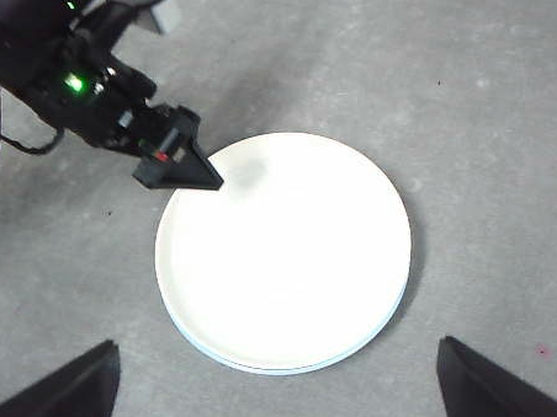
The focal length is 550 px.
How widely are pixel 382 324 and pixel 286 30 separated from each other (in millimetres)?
354

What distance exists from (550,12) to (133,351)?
525 mm

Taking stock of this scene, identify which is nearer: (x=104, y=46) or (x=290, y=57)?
(x=104, y=46)

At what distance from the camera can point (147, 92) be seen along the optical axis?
0.38 m

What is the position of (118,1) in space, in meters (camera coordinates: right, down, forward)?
(-0.099, -0.128, 0.349)

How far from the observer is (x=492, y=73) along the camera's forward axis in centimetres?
54.7

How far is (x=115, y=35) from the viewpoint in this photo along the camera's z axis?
1.157 ft

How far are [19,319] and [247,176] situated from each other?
22.3 centimetres

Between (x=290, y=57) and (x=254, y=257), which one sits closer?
(x=254, y=257)

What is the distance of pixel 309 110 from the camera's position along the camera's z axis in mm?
548

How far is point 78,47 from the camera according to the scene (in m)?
0.34

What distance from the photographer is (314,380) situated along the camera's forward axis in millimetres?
405

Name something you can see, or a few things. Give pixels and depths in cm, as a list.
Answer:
- desk (515, 91): 53.1 cm
- white plate (287, 250): 46.2 cm
- blue plate (245, 363): 39.9 cm

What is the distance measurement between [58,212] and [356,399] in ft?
1.02

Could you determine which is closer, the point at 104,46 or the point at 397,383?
the point at 104,46

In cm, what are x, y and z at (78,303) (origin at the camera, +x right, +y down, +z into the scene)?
(-16.5, 7.8, 45.8)

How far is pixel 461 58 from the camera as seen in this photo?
0.56 metres

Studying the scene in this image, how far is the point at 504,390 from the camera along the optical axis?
0.308ft
